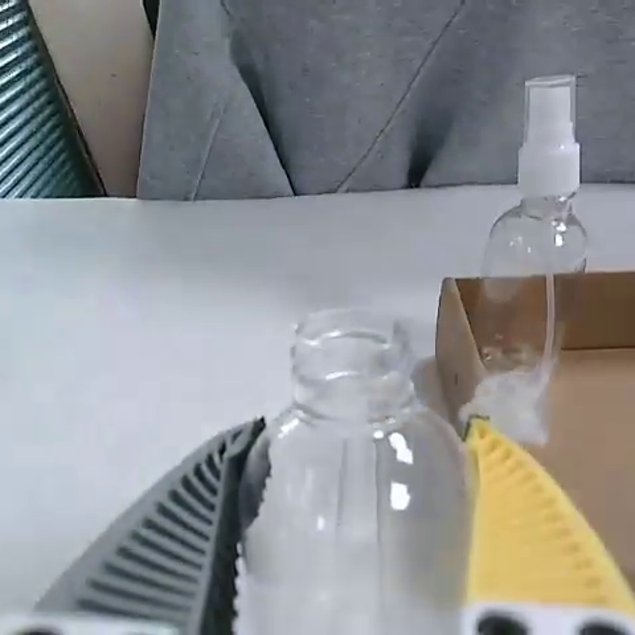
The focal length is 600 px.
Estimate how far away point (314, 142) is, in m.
0.458
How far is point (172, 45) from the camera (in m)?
0.410
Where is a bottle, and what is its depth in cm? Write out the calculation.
Position in the image: (536, 250)
Edge pixels: (487, 245), (585, 267)
Apparent size = sqrt((585 - 487)^2 + (267 - 245)^2) = 100 px
Real size ≈ 4.2 cm
Depth = focal length * real size / apparent size = 600 * 4.2 / 100 = 25.2 cm
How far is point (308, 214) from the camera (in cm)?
44.6
